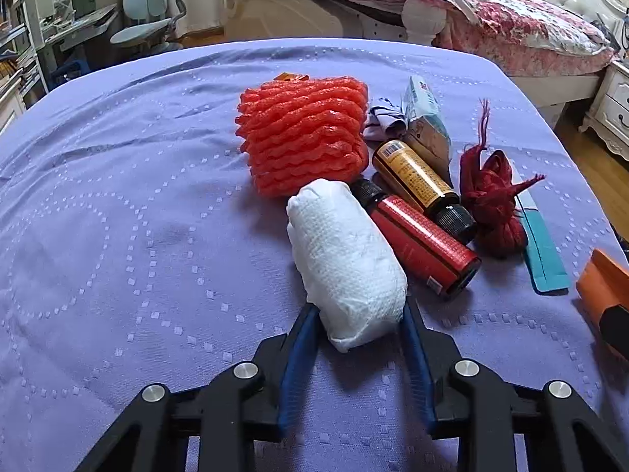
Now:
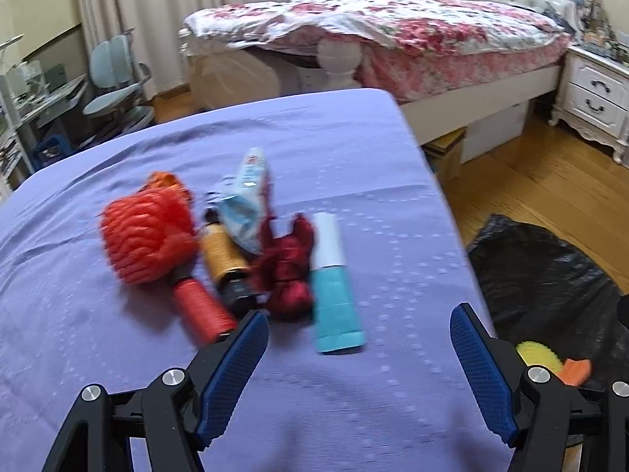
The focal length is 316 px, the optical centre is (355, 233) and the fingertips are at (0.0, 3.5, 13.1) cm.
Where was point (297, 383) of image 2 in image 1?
[524, 323]
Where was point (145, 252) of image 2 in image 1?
[345, 149]
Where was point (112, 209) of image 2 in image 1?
[268, 91]
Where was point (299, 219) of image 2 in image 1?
[500, 156]
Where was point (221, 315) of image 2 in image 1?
[456, 242]
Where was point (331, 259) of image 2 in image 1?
[528, 202]
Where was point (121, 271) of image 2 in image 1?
[278, 173]
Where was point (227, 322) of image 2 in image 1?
[466, 251]
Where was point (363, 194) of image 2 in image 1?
[522, 150]
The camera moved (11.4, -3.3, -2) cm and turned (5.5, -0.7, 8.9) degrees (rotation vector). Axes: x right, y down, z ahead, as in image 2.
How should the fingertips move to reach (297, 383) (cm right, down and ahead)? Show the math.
Same point in image 1: (524, 323)
Lens distortion: too large to triangulate
Depth ≈ 14.1 cm
Right of the camera ≈ -2.9 cm
Down from the camera ≈ 7.4 cm
Offset = (right, down, depth) - fingertips = (-2.9, 7.4, 14.1) - (0.0, 3.5, 13.1) = (-2.9, 3.9, 1.0) cm
If I closed now, would that point be between the fingertips? no
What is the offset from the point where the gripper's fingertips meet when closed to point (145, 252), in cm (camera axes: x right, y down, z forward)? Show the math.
Same point in image 1: (345, 149)
Lens distortion: too large to triangulate
Depth ≈ 15.3 cm
Right of the camera ≈ -12.2 cm
Down from the camera ≈ 1.1 cm
Offset = (right, down, depth) - fingertips = (-12.2, 1.1, 15.3) - (0.0, 3.5, 13.1) = (-12.2, -2.4, 2.2) cm
If I closed now, would that point be between the fingertips? no
